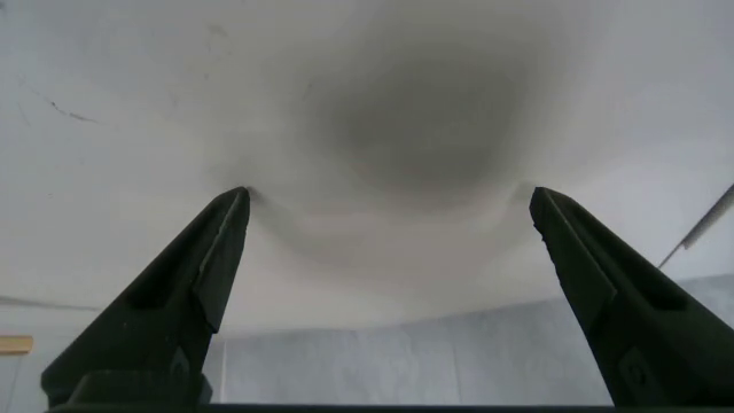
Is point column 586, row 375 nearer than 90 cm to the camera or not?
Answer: Yes
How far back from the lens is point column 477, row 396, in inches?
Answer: Estimated at 23.3 in.
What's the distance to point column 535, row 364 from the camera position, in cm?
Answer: It's about 56.2 cm away.
